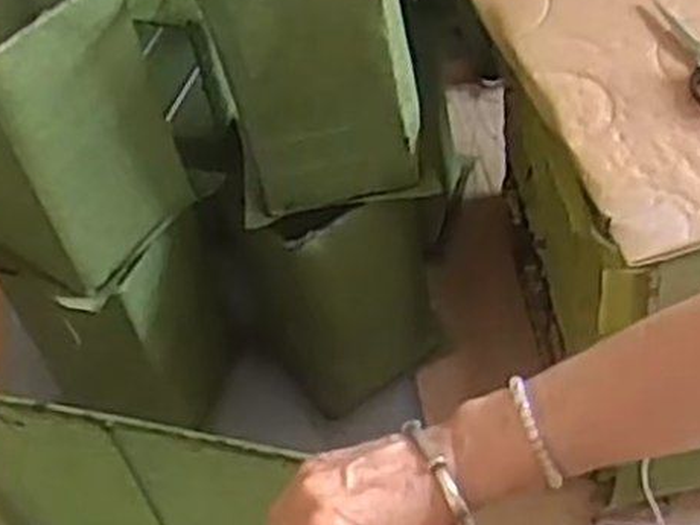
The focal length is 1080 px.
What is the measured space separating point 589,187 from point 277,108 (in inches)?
11.05

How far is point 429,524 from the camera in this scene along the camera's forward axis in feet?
1.746

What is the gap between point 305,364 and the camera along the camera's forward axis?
1163mm

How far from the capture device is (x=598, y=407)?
0.517m

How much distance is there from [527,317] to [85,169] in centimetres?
53.9

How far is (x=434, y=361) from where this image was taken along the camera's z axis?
114.7 centimetres

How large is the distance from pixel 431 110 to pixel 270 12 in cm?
68.7

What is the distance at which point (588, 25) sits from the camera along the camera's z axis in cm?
94.0

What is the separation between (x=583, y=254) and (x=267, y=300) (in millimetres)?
460

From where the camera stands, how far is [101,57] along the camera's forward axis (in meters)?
0.839

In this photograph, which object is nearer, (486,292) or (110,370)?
(110,370)

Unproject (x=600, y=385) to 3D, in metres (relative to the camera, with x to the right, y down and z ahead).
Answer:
(0.121, 0.059, 0.516)

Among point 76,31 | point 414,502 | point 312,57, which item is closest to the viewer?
point 414,502

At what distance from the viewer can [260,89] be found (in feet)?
2.986

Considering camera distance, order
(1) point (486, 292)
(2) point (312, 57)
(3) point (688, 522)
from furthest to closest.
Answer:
(1) point (486, 292) > (3) point (688, 522) > (2) point (312, 57)

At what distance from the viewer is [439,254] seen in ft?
3.904

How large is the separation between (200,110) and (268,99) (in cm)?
12.8

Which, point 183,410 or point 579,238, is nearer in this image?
point 579,238

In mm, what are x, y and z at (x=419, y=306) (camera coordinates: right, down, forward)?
(74, 47, 1158)

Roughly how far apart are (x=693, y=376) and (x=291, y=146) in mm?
543

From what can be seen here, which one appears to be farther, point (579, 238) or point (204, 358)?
point (204, 358)

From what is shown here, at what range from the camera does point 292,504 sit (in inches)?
21.45

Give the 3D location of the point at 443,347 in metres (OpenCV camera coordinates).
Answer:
(0.101, 0.091, 1.159)
